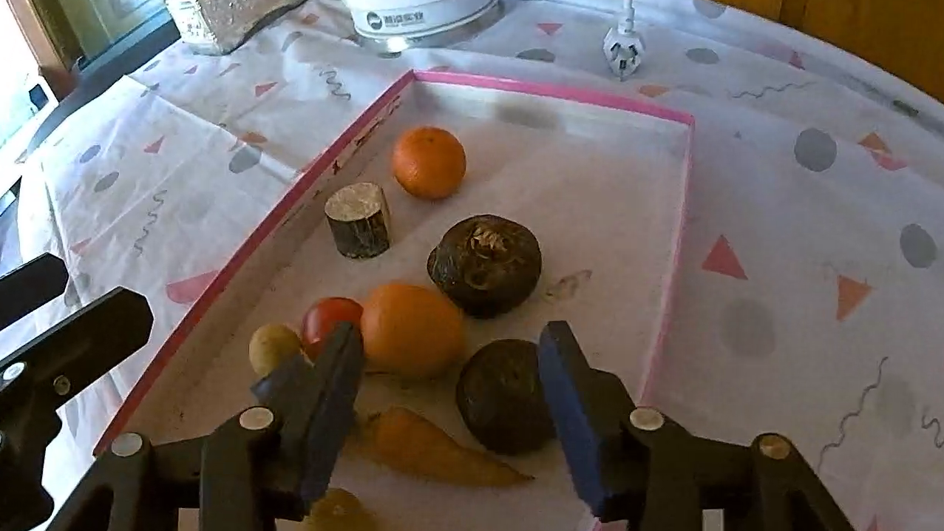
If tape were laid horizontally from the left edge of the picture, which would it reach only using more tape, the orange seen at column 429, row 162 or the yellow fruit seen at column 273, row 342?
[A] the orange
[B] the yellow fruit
[A] the orange
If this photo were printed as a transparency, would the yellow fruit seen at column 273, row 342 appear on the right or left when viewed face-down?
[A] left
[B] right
[B] right
